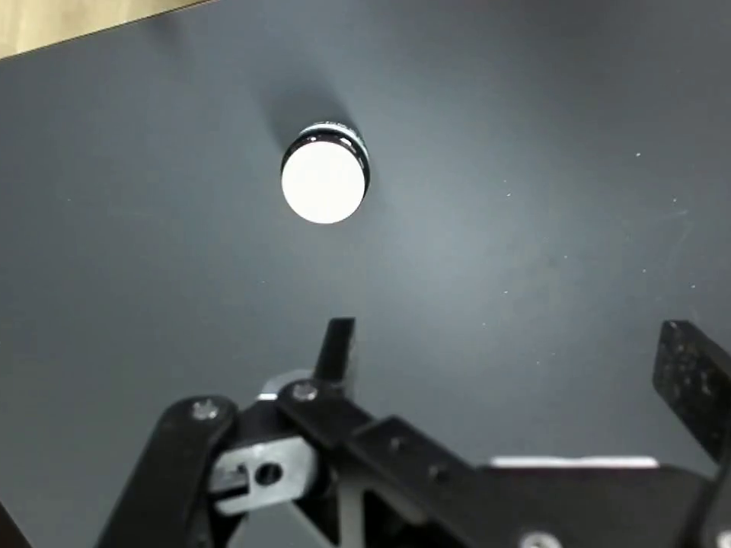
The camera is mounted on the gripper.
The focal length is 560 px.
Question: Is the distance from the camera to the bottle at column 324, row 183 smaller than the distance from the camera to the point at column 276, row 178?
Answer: yes

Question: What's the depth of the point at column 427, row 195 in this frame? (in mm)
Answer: Close to 499 millimeters.

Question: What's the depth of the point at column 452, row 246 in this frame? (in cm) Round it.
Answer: Roughly 52 centimeters from the viewpoint.

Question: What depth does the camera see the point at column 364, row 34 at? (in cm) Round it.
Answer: The depth is 45 centimeters.

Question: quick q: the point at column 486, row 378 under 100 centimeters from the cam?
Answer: yes

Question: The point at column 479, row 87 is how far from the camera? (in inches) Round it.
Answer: It's about 18 inches away.

